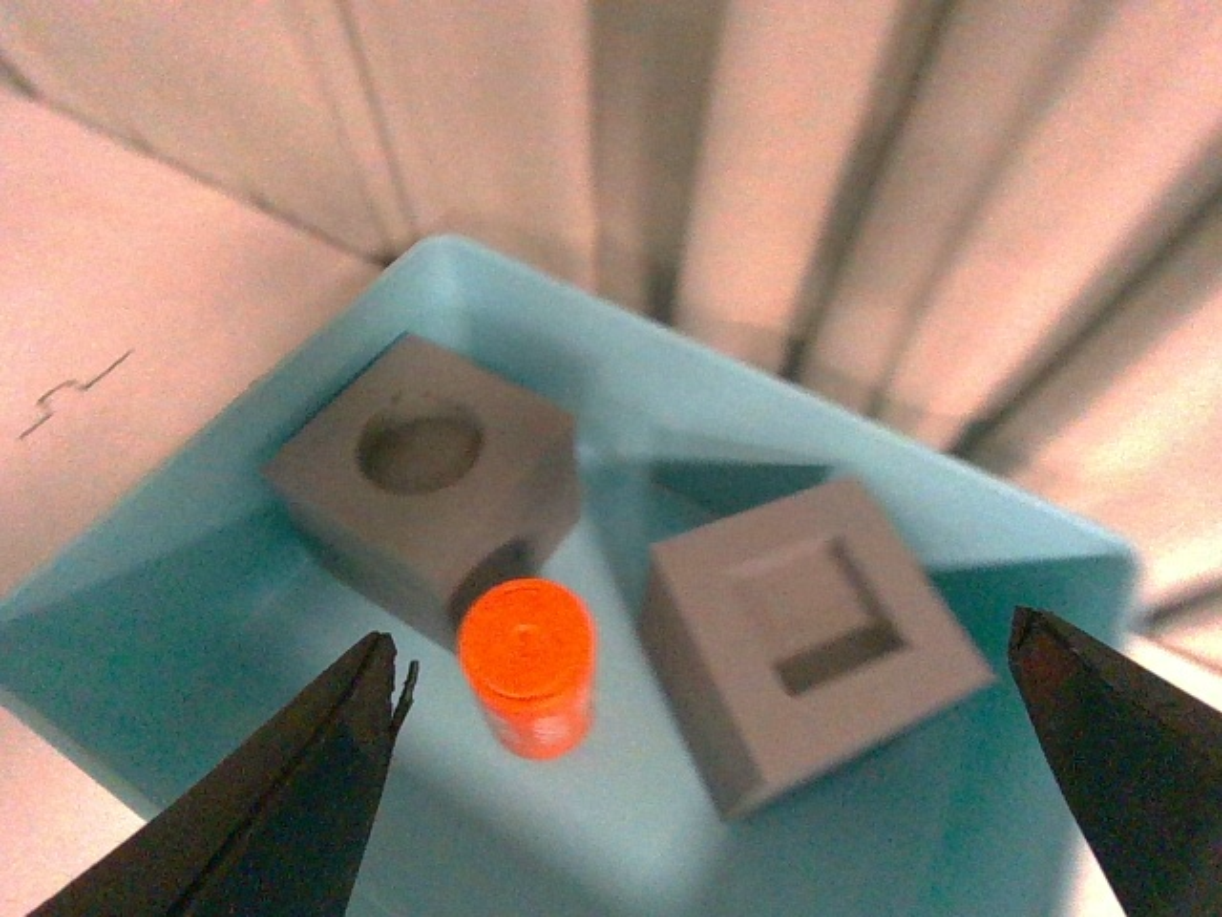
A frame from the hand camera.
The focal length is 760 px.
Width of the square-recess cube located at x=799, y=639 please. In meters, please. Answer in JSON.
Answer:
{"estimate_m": 0.110}
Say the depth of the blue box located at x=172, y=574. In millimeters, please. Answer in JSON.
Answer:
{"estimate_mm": 293}
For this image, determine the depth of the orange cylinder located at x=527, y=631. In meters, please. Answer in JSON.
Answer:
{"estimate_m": 0.261}
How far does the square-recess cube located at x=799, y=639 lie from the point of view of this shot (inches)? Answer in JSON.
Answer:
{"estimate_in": 10.5}
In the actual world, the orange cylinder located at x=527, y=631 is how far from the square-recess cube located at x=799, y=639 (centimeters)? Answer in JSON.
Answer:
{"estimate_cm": 9.5}
